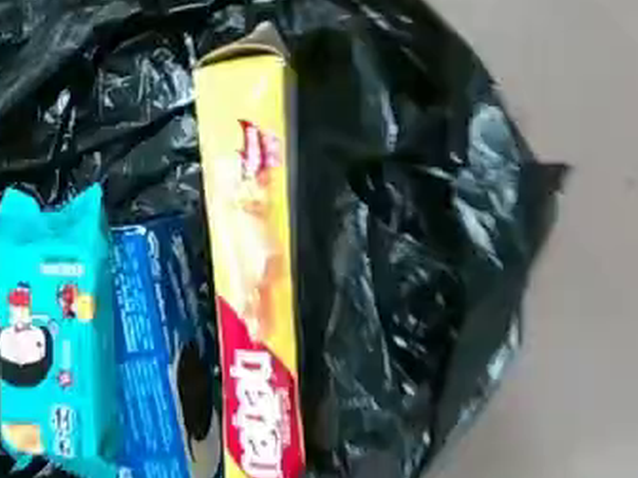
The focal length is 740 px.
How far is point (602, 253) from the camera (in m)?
0.34
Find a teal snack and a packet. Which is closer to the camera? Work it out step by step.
Teal snack: pixel (52, 257), depth ~ 30.5 cm
Packet: pixel (242, 82), depth ~ 27.4 cm
Compare the depths: 27.4 < 30.5
Closer to the camera: packet
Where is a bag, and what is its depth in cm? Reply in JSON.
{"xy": [424, 196], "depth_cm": 29.3}
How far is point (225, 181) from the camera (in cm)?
27.9
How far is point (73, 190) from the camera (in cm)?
39.1
